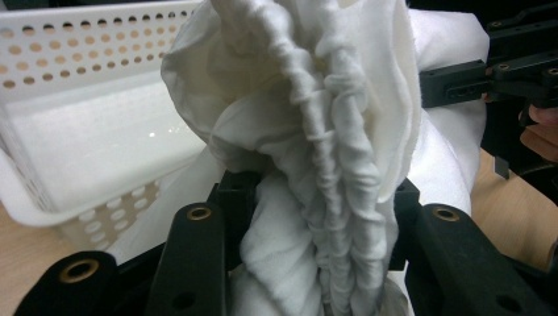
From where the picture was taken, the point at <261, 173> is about 0.092 m away.
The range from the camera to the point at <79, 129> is 0.277 m.
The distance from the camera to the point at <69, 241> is 0.170 m.
